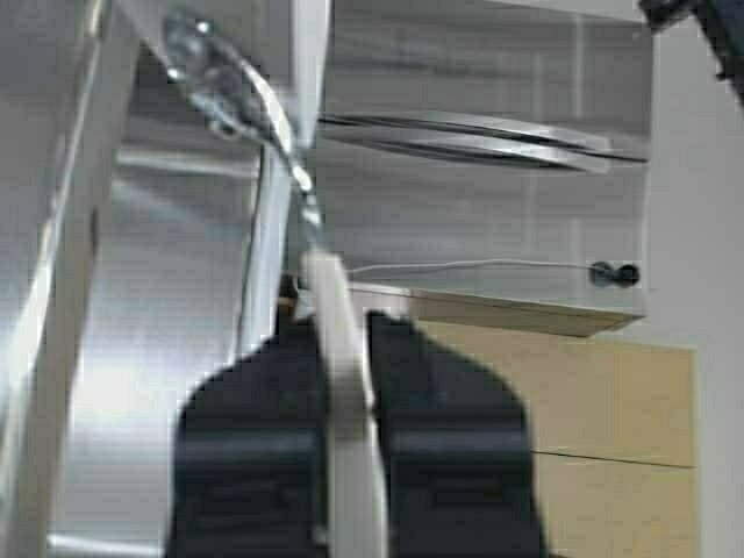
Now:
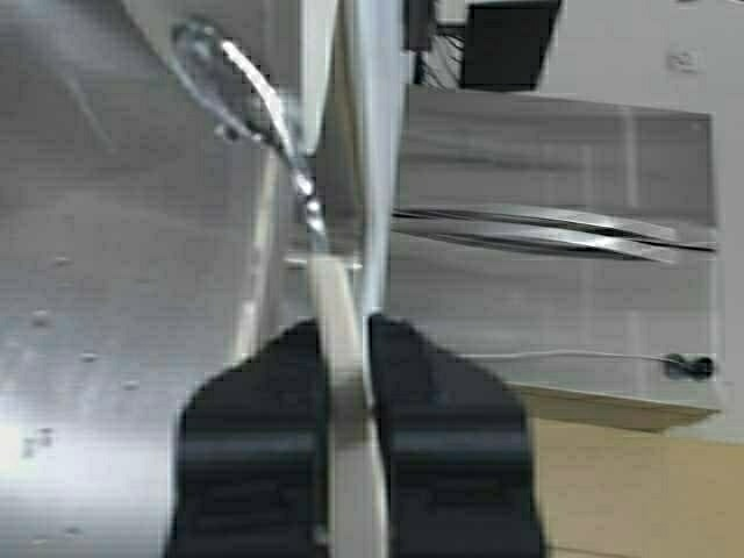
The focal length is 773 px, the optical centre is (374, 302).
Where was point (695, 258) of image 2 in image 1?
[628, 168]
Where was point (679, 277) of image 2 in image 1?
[611, 186]
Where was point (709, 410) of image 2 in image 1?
[634, 316]
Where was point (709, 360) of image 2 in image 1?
[634, 268]
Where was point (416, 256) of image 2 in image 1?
[351, 163]
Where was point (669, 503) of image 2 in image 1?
[594, 406]
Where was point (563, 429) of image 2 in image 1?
[495, 336]
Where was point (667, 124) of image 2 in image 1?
[607, 30]
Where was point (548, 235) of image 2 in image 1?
[483, 143]
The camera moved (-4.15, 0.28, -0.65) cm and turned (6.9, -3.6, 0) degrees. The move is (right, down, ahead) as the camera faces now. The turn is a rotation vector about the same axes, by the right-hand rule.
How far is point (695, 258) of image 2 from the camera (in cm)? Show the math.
In image 1: (628, 168)
Lens distortion: small
Corrected for the turn = (628, 168) rotated by (-6.9, 3.6, 0) degrees = (679, 260)
Disparity in x = 679 - 695 = -16 px
Pixels from centre = 679 - 374 = 305 px
Depth = (focal length · move right - pixels from centre · move ahead) / disparity = (773 · (-4.15) - 305 · (-0.65)) / (-16) = (-3207.95 - (-198.25)) / (-16) = -3009.7 / (-16) = 188.1 cm
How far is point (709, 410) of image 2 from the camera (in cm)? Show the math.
In image 1: (634, 316)
Lens distortion: small
Corrected for the turn = (634, 316) rotated by (-6.9, 3.6, 0) degrees = (692, 411)
Disparity in x = 692 - 709 = -17 px
Pixels from centre = 692 - 374 = 318 px
Depth = (focal length · move right - pixels from centre · move ahead) / disparity = (773 · (-4.15) - 318 · (-0.65)) / (-17) = (-3207.95 - (-206.7)) / (-17) = -3001.25 / (-17) = 176.5 cm
